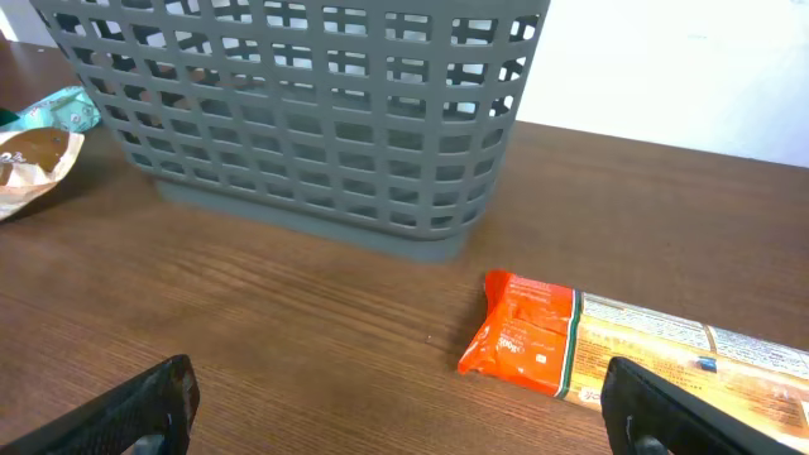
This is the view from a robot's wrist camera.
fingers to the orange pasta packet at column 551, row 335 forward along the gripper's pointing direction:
13 cm.
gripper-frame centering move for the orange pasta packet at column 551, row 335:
Right: 9 cm and down: 10 cm.
